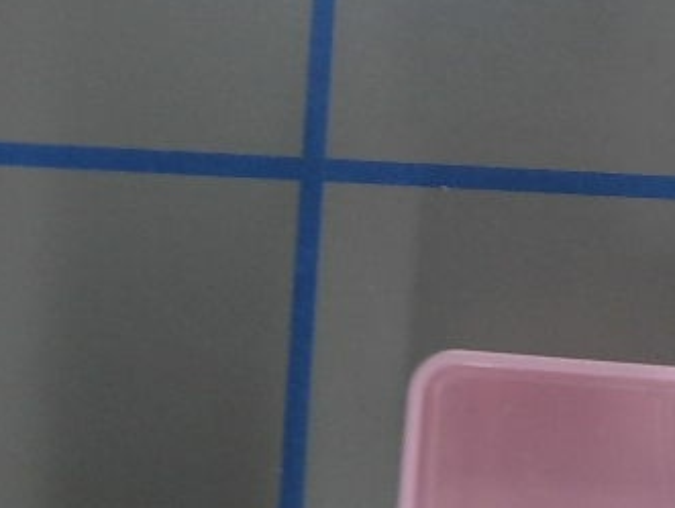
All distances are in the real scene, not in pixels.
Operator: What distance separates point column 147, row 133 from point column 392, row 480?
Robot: Estimated: 0.180 m.
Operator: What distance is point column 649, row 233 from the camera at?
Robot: That's 0.393 m.
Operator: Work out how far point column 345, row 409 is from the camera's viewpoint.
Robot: I'd say 0.398 m.
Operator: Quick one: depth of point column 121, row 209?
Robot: 0.412 m, roughly.
